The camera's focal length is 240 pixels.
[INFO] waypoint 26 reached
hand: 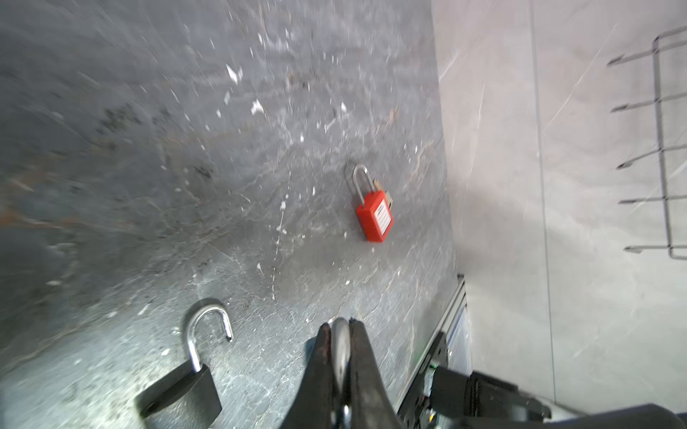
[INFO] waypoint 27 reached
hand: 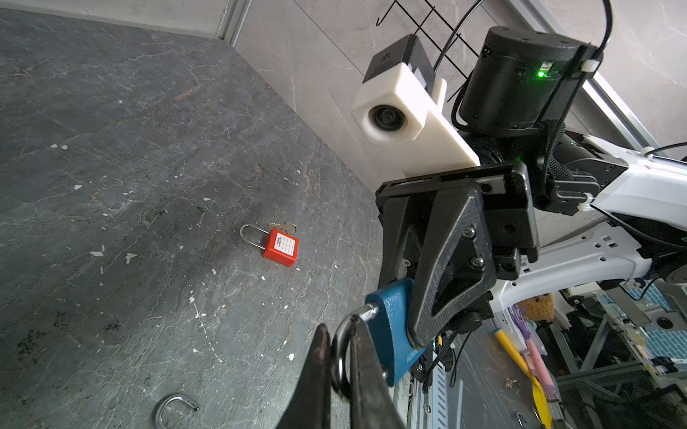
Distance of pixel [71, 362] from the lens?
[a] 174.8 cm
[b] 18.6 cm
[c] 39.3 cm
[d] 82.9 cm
[b] 18.6 cm
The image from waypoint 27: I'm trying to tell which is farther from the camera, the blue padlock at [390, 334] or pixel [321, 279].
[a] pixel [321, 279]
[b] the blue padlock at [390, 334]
[a] pixel [321, 279]
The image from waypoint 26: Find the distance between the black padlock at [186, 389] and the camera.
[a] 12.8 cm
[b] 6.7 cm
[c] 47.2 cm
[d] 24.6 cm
[a] 12.8 cm
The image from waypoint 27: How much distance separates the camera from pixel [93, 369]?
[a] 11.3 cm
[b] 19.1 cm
[b] 19.1 cm
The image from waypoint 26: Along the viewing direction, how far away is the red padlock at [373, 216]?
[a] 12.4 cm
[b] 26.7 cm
[b] 26.7 cm
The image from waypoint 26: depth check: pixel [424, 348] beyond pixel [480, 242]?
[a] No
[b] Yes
[a] No
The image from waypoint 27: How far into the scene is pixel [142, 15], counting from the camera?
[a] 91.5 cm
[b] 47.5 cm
[b] 47.5 cm
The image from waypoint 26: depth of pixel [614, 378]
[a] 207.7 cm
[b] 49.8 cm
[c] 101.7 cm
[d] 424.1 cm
[b] 49.8 cm
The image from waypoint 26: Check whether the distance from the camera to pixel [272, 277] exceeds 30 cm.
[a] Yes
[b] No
[b] No
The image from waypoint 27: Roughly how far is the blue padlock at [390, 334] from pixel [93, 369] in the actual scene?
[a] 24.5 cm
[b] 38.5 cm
[a] 24.5 cm
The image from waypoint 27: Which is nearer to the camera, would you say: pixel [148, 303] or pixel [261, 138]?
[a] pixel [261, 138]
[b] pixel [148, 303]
[b] pixel [148, 303]
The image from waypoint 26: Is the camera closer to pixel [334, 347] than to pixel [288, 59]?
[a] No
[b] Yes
[b] Yes
